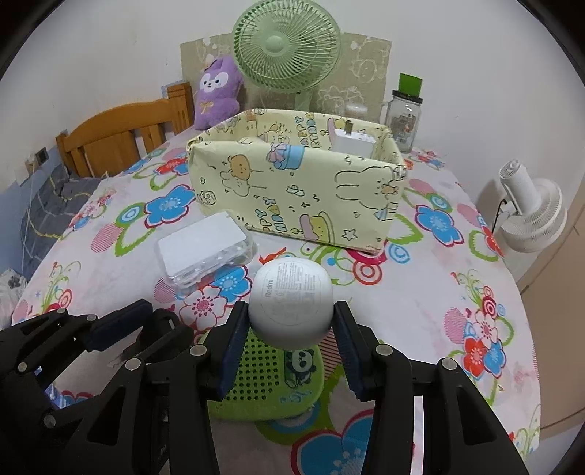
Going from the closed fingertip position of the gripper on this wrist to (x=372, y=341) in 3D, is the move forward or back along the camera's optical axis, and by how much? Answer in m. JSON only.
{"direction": "back", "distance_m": 0.046}

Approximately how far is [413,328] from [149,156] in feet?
1.88

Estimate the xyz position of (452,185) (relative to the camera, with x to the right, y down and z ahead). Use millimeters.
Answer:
(320, -129, 350)

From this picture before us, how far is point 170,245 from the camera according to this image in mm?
183

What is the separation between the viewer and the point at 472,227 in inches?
10.32

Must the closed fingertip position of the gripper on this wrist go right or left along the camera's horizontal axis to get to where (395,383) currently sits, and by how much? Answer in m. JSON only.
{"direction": "right", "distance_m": 0.032}

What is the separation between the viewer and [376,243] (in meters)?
0.20

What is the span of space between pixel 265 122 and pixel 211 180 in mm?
147

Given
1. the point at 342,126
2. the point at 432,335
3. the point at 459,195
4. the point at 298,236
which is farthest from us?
the point at 459,195

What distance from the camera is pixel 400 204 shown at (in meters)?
0.28

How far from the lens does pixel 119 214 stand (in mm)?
265

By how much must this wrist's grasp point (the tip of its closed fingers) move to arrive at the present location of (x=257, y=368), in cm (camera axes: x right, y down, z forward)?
(-2.4, 4.4, 0.7)

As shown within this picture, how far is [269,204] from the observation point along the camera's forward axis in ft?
0.66

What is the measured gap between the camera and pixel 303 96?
1.353ft

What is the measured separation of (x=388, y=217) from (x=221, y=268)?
0.520 ft

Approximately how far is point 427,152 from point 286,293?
579 mm

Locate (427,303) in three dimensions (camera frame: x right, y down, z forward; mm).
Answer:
(129, 50, 179)

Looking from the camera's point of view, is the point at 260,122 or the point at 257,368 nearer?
the point at 257,368

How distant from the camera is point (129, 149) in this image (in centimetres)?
65.3

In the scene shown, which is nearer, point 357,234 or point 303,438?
point 303,438

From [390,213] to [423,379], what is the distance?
0.14m

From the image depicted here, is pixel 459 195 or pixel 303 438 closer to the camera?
pixel 303 438

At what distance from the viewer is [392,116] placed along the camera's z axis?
393mm

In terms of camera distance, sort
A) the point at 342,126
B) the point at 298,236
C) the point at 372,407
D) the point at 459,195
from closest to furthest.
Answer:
the point at 372,407 < the point at 298,236 < the point at 342,126 < the point at 459,195

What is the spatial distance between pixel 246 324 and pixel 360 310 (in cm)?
10.7

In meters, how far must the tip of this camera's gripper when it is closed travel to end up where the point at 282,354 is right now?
0.04

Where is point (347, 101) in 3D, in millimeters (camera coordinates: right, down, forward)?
(153, -405, 500)
